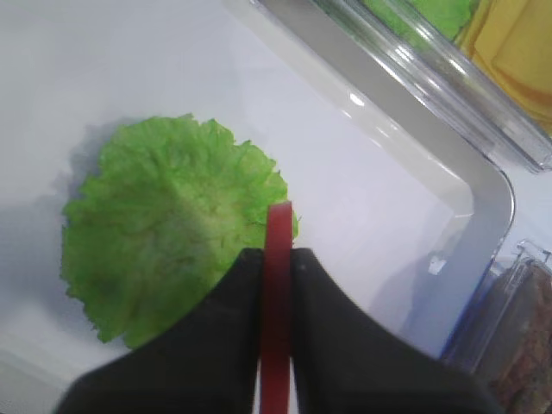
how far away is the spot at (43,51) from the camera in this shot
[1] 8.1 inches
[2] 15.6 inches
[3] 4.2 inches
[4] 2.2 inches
1

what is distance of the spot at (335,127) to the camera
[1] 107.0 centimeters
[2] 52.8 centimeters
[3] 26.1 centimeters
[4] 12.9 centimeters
3

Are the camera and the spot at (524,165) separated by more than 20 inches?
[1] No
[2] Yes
1

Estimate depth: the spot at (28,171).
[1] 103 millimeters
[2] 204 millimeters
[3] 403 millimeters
2

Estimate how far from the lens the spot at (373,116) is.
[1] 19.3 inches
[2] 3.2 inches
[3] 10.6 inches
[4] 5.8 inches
3

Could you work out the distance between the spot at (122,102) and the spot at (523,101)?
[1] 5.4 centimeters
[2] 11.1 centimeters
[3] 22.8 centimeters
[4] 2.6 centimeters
3

